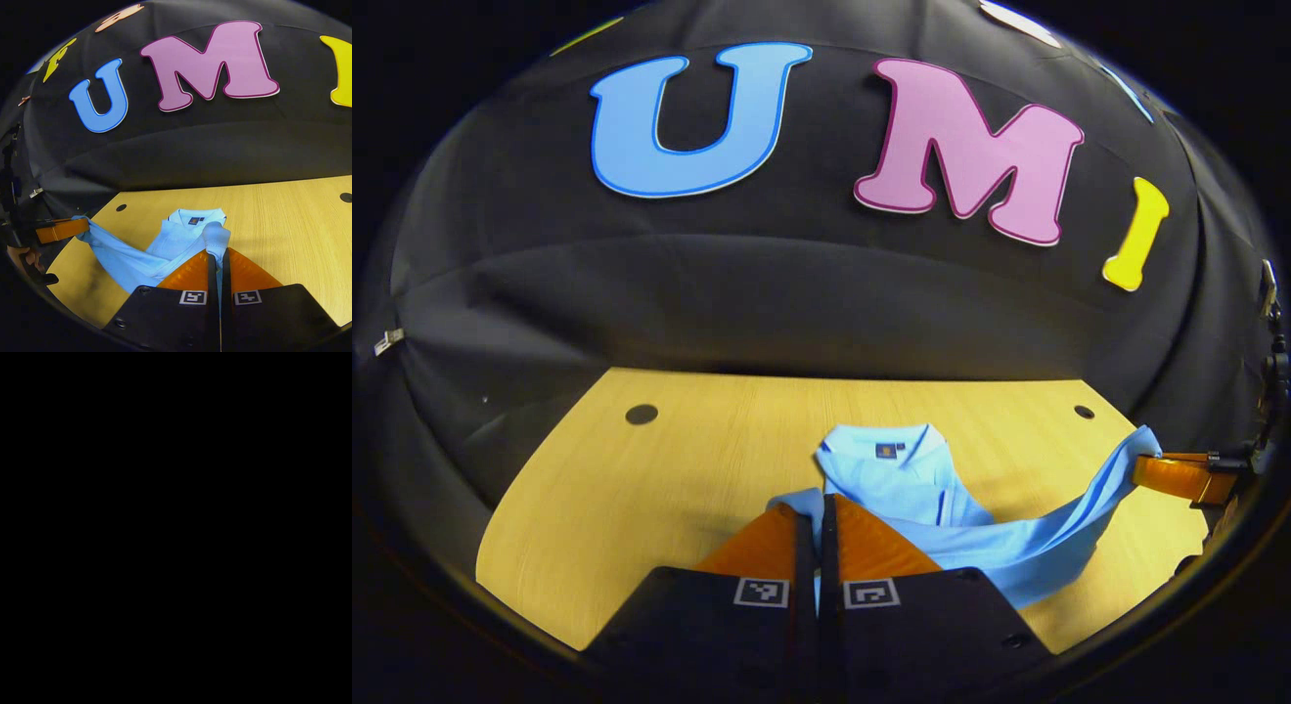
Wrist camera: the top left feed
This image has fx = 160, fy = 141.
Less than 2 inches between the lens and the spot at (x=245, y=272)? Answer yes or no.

no

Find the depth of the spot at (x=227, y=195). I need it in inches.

19.8

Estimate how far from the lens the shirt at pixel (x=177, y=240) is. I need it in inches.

13.9

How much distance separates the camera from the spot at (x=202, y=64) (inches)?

12.1

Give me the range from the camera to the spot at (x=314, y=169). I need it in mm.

374

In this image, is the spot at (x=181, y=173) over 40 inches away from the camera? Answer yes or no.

no

